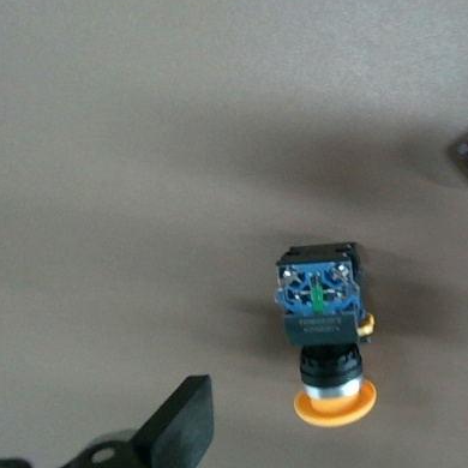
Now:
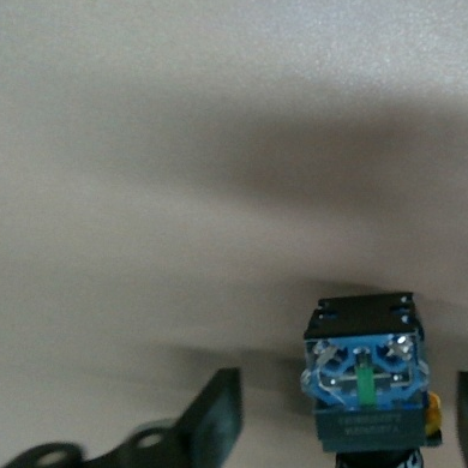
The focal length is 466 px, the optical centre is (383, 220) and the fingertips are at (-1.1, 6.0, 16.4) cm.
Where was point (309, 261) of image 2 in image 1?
[283, 218]
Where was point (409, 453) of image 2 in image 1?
[349, 349]
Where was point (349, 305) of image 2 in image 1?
[310, 248]
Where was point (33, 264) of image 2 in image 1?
[91, 221]
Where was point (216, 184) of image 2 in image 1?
[219, 165]
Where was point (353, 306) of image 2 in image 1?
[312, 249]
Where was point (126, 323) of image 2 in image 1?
[154, 263]
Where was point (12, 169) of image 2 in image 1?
[80, 155]
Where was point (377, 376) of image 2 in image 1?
[324, 291]
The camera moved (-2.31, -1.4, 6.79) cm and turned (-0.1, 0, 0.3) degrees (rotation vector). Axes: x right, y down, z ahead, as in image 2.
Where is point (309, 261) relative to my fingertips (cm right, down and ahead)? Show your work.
Match in image 1: (283, 218)
Lens distortion: small
With the camera's turn undone = (283, 218) rotated by (0.1, 0, -0.3) degrees = (283, 218)
Shift in y = 218 - 261 = -43 px
Pixels from centre = 218 - 220 = -2 px
Depth = (focal length * move down - pixels from centre * move ahead) / shift = (466 * (-1.4) - (-2) * 6.79) / (-43) = (-652.4 - (-13.58)) / (-43) = -638.82 / (-43) = 14.9 cm
Right of the camera = (x - centre x) * depth / focal length = (309 - 383) * 14.9 / 466 = -2.4 cm
Down from the camera = (y - centre y) * depth / focal length = (261 - 220) * 14.9 / 466 = 1.3 cm
Offset = (right, down, depth) - fingertips = (-2.4, 1.3, 14.9) - (-1.1, 6.0, 16.4) = (-1.3, -4.7, -1.5) cm
Between the fingers? no
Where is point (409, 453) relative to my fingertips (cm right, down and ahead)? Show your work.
Match in image 1: (349, 349)
Lens distortion: small
With the camera's turn undone = (349, 349) rotated by (0.1, 0, -0.3) degrees = (350, 348)
Shift in y = 348 - 453 = -105 px
Pixels from centre = 348 - 220 = 128 px
Depth = (focal length * move down - pixels from centre * move ahead) / shift = (466 * (-1.4) - 128 * 6.79) / (-105) = (-652.4 - 869.12) / (-105) = -1521.52 / (-105) = 14.5 cm
Right of the camera = (x - centre x) * depth / focal length = (409 - 383) * 14.5 / 466 = 0.8 cm
Down from the camera = (y - centre y) * depth / focal length = (453 - 220) * 14.5 / 466 = 7.2 cm
Offset = (right, down, depth) - fingertips = (0.8, 7.2, 14.5) - (-1.1, 6.0, 16.4) = (1.9, 1.2, -1.9) cm
Between the fingers? maybe
